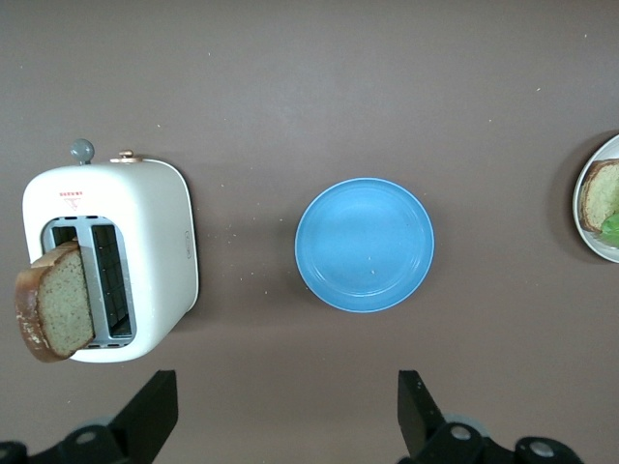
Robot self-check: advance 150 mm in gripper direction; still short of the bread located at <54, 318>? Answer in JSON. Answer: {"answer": true}
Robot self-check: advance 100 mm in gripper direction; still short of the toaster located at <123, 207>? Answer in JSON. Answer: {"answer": true}
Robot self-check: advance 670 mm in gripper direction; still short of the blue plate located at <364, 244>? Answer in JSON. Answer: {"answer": false}
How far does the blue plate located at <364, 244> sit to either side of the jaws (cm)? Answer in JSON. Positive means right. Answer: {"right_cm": 8.5}
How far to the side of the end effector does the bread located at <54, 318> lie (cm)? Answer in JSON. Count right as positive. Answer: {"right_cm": -23.9}
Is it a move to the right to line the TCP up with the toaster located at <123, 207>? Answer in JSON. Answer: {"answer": false}
